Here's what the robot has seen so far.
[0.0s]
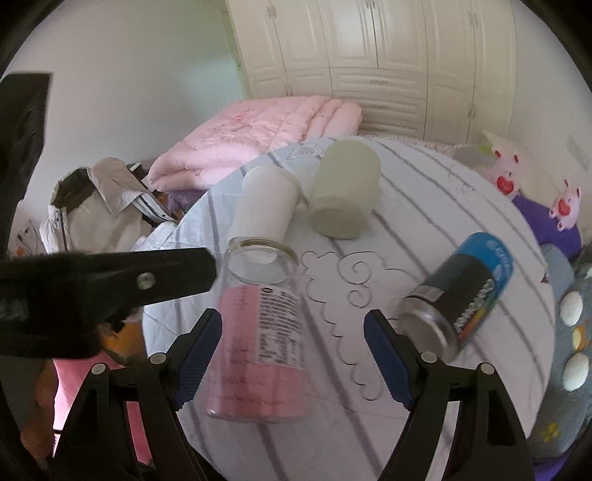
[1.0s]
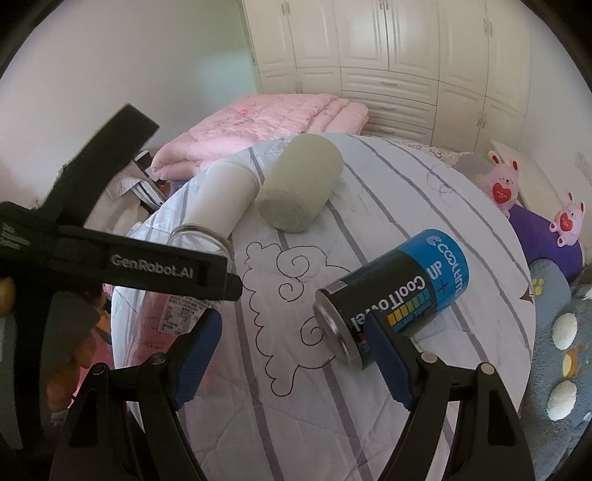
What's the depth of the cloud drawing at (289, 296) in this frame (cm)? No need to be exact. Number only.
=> 20
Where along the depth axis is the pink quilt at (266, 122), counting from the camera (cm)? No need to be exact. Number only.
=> 97
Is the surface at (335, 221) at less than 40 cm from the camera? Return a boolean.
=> True
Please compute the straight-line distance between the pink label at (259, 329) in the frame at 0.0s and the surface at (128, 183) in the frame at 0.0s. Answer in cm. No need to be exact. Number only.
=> 90
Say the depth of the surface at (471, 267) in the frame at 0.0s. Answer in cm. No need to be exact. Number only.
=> 13
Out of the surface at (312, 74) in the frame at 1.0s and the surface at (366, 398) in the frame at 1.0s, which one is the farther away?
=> surface at (312, 74) in the frame at 1.0s
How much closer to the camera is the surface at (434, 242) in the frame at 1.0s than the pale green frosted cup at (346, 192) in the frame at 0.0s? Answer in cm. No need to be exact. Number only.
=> 7
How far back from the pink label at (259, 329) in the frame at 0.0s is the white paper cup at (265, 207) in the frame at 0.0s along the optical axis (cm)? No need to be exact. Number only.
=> 10
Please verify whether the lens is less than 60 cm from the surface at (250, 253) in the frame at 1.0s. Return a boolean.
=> True
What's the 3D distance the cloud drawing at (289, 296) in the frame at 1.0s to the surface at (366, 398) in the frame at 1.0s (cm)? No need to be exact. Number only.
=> 11
